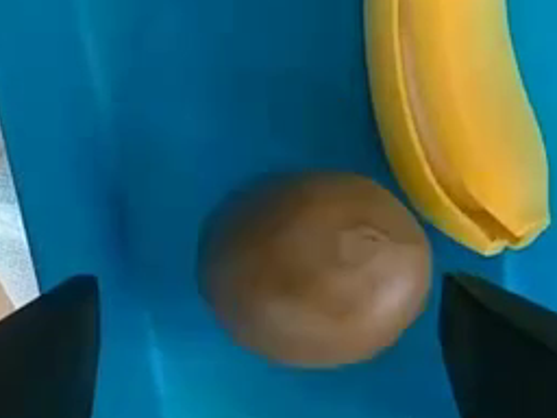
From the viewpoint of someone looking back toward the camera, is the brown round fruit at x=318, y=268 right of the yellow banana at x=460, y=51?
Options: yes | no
yes

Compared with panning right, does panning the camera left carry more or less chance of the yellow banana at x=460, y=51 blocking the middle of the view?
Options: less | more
less

